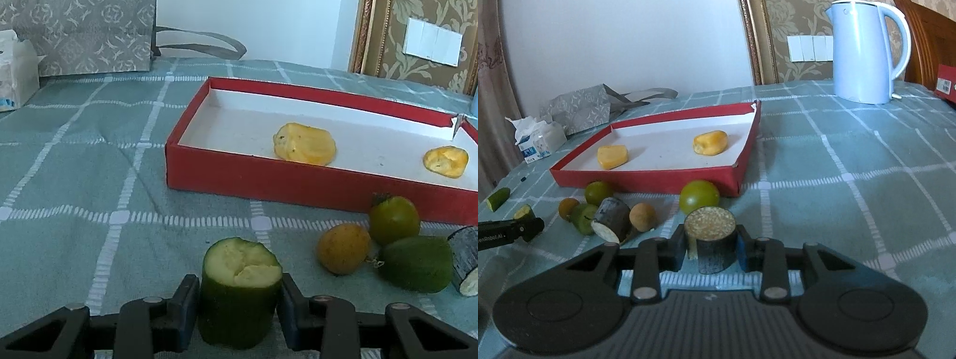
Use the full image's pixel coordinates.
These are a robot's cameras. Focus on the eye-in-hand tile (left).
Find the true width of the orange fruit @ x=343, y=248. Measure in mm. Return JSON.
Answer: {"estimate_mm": 32}
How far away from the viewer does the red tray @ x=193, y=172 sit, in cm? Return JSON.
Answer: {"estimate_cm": 23.9}
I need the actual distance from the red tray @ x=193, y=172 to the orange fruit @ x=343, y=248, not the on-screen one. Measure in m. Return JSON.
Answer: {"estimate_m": 0.112}
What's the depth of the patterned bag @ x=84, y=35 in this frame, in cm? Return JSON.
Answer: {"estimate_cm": 44.5}
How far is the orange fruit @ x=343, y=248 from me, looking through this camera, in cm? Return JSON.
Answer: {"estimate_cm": 18.4}
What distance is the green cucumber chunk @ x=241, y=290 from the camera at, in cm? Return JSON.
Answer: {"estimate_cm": 12.9}
